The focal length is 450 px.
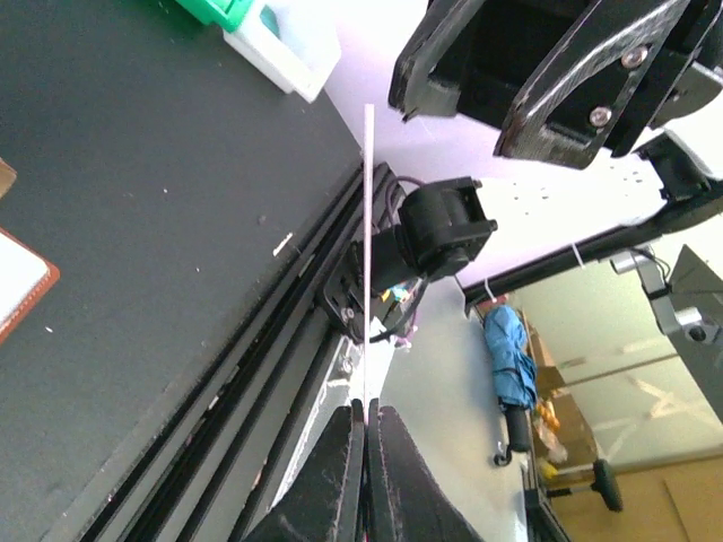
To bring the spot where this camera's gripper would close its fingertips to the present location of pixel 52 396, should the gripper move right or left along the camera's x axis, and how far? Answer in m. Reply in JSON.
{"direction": "left", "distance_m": 0.143}

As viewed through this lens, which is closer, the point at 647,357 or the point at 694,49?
the point at 694,49

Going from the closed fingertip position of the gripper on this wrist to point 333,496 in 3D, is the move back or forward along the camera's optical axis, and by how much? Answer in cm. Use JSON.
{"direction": "back", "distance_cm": 3.9}

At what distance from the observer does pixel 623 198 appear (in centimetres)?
43.8

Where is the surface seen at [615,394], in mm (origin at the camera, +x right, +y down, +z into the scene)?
(1675, 800, 2900)

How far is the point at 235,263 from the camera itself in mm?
340

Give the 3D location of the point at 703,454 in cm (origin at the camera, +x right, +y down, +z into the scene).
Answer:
(214.3, 113.6, 274.7)

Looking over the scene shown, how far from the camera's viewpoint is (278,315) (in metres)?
0.365

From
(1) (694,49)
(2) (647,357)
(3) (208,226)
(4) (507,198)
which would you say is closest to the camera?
(1) (694,49)

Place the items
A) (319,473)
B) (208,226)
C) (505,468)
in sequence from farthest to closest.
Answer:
(505,468), (208,226), (319,473)

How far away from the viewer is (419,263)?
433 millimetres

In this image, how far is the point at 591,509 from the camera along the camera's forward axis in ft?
9.349

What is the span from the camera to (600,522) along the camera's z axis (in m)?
2.769

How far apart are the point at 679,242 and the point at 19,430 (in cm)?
111.2

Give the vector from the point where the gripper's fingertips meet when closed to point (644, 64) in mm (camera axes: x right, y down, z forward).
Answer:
(94, -103, 51)

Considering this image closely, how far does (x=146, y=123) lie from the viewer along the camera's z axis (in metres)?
0.315

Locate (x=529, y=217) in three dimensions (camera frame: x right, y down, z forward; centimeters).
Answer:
(16.0, -5.4, 42.3)

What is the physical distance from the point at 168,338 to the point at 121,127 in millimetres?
148

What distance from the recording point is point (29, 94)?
248 mm

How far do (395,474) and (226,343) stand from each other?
26.3 cm

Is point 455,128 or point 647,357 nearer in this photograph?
point 455,128

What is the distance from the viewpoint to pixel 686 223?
0.464 metres

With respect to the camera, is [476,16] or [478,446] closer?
[476,16]

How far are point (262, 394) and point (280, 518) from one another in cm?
27.3

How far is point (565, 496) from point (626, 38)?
11.554 ft

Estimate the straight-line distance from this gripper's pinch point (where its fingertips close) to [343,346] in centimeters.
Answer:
32.4

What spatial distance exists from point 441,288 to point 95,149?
0.550m
